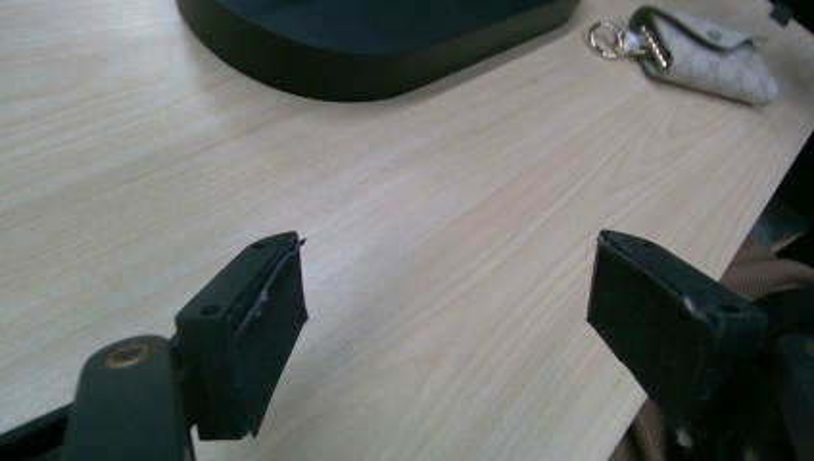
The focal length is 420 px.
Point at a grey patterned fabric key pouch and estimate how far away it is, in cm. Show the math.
Location: (690, 52)
Edges: (594, 25), (768, 73)
Size in the image = sqrt((768 - 594)^2 + (73 - 25)^2) = 180 px
Actual size: about 13.4 cm
Distance from the camera = focal length * actual size / size in the image = 420 * 13.4 / 180 = 31.3 cm
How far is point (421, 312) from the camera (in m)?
0.16
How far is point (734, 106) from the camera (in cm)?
31.1
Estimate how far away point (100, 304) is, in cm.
13.2
